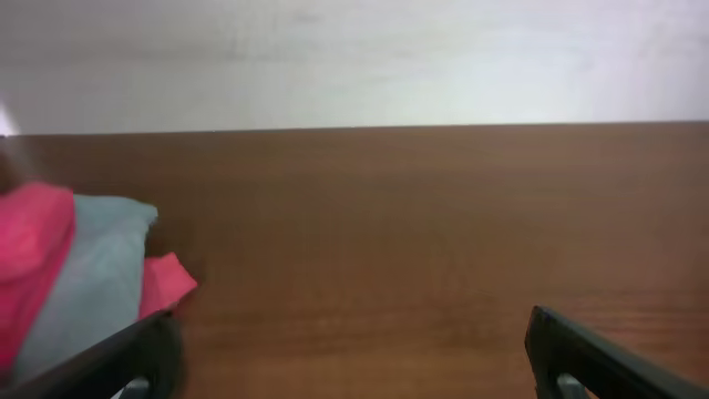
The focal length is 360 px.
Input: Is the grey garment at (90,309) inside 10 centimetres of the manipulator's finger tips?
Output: no
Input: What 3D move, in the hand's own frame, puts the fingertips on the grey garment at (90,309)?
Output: left by 19.4 centimetres, down by 11.4 centimetres, forward by 12.8 centimetres
